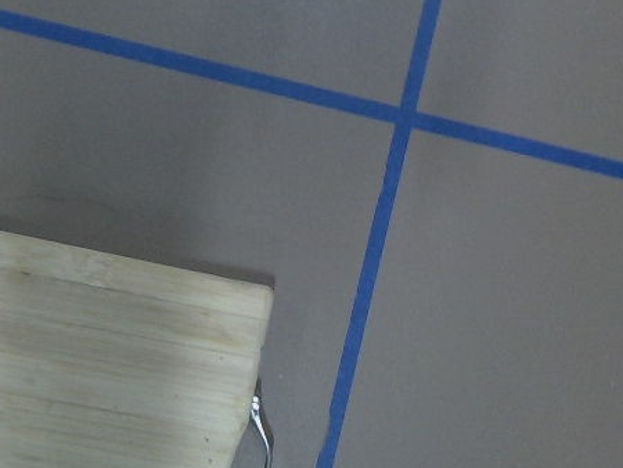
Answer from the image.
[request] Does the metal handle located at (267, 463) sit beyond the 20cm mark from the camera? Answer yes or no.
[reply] Yes.
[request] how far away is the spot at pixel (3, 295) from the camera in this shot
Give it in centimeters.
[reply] 35.5cm.
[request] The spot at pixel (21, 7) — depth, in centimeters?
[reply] 37.4cm.
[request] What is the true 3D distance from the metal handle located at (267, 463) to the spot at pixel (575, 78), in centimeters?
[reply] 30.3cm.
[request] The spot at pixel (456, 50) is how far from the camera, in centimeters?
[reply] 39.7cm.
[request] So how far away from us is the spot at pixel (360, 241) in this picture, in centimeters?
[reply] 39.0cm.
